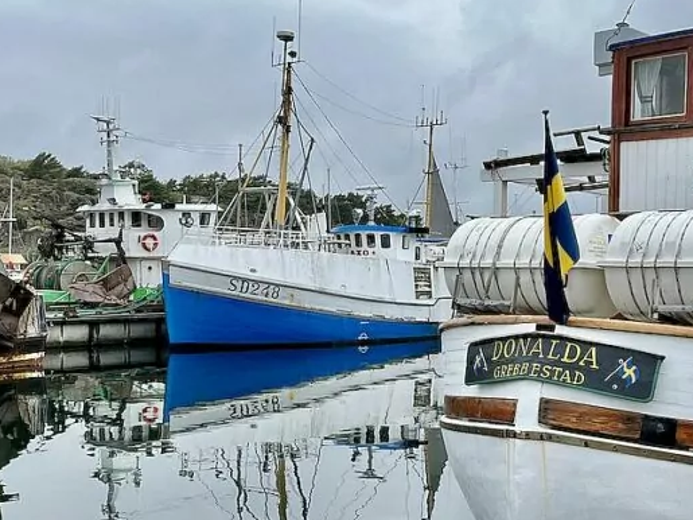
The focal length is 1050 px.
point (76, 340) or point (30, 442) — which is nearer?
point (30, 442)

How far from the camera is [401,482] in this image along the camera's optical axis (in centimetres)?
1456

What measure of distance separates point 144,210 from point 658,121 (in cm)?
3405

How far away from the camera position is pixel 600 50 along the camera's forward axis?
11.1 meters

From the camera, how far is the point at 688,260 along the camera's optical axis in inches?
277

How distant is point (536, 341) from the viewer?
7.02 meters

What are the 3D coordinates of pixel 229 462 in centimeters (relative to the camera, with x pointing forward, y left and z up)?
(1600, 177, -308)

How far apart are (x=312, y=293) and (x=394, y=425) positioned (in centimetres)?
1514

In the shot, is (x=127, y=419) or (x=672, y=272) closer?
(x=672, y=272)

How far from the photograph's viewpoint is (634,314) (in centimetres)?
750

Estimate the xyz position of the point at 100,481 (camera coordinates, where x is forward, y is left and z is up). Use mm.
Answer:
(14901, 3443, -3112)

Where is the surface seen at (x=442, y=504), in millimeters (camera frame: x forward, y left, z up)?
(13304, -1227, -3141)

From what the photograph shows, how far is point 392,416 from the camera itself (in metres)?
20.8

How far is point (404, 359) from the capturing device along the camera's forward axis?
33.3m

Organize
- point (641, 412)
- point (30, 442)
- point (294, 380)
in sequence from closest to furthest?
point (641, 412), point (30, 442), point (294, 380)

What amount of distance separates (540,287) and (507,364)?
1.11 meters

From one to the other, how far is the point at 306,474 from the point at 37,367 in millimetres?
15753

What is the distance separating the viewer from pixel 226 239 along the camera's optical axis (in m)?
33.2

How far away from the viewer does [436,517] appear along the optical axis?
12570 mm

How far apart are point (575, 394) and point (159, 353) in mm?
30011

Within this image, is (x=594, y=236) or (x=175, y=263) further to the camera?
(x=175, y=263)

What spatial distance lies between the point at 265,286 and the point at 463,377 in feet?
85.7

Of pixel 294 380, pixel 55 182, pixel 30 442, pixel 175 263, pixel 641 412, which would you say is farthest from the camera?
pixel 55 182
